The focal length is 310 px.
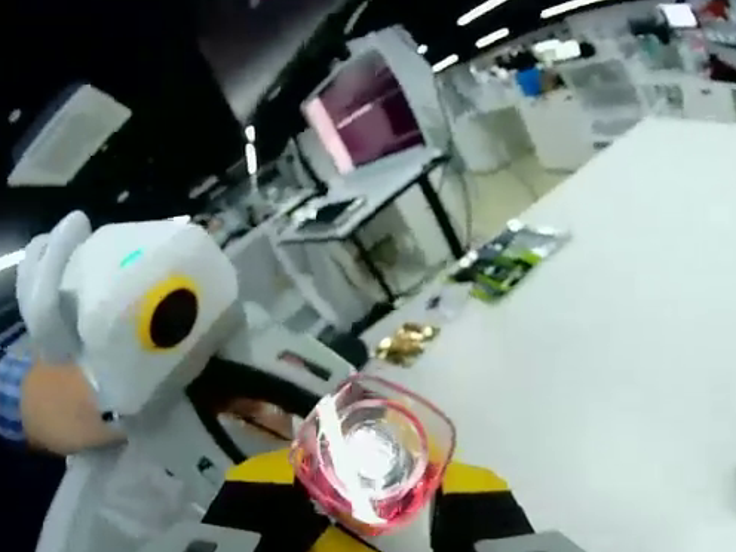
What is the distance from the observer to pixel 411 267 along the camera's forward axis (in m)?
2.186

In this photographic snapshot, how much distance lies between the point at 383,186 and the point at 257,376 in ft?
1.426

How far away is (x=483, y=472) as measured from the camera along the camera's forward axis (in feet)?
0.268

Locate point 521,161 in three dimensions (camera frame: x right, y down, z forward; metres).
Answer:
(1.683, -1.323, 3.050)

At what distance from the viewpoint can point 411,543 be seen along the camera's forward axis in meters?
0.153

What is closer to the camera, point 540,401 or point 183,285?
point 183,285

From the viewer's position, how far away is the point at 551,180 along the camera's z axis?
237.0cm

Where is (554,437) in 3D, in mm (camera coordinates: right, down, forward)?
(130, 108, 169)

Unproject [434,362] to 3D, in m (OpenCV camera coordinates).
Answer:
(0.067, 0.087, 0.305)

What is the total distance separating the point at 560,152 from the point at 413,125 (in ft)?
7.977

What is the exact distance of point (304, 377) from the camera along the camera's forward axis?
136mm

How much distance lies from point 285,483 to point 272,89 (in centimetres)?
77.2

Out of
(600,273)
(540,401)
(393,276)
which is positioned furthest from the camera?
(393,276)

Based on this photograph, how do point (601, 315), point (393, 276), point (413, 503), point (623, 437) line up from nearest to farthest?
1. point (413, 503)
2. point (623, 437)
3. point (601, 315)
4. point (393, 276)

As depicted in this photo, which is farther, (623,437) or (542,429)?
(542,429)

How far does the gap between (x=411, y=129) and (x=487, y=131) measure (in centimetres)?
303.4

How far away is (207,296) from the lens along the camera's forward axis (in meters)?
0.103

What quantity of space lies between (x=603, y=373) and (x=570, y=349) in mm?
41

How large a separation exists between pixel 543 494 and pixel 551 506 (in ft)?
0.035

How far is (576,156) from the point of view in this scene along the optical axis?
206.7 cm

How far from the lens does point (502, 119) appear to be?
2792 millimetres

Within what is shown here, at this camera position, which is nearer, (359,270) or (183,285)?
(183,285)

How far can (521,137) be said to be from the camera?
2762mm
